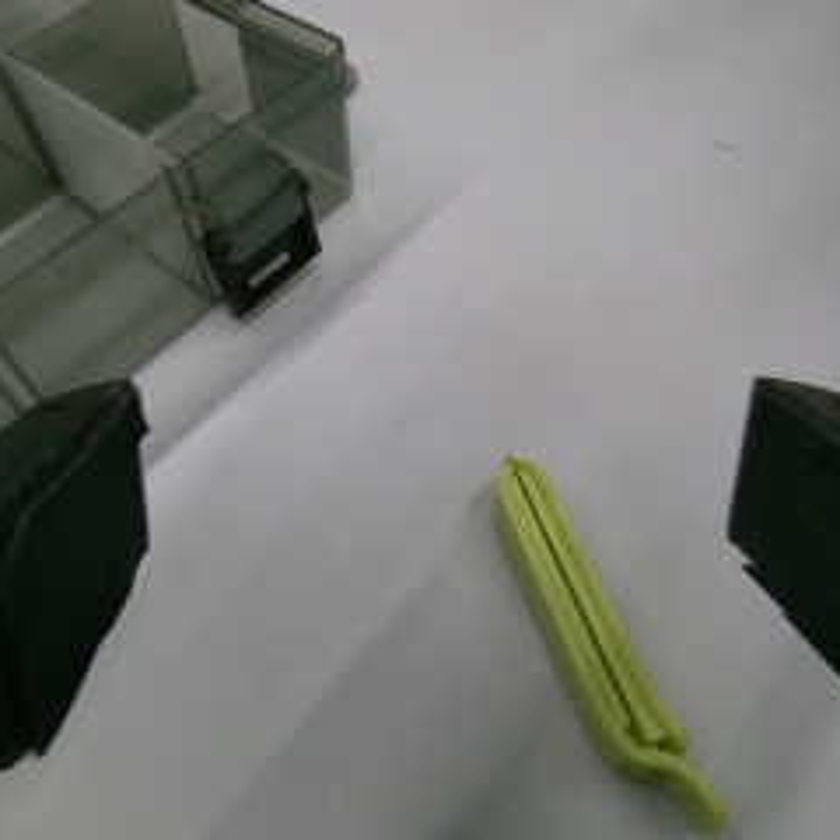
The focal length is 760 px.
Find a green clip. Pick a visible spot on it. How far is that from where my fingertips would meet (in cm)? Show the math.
Where the fingertips would meet: at (460, 433), depth ~ 11.2 cm
Green clip: at (596, 652), depth ~ 12.4 cm
Ahead = object depth - fingertip depth = 12.4 - 11.2 = 1.2 cm
Right of the fingertips ~ 2.3 cm
Down from the fingertips ~ 3.6 cm
Straight-line distance = sqrt(ahead**2 + right**2 + down**2) = sqrt(1.2**2 + 2.3**2 + 3.6**2) = 4.4 cm
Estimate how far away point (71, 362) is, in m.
0.154
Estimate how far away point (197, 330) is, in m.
0.178
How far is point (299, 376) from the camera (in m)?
0.170
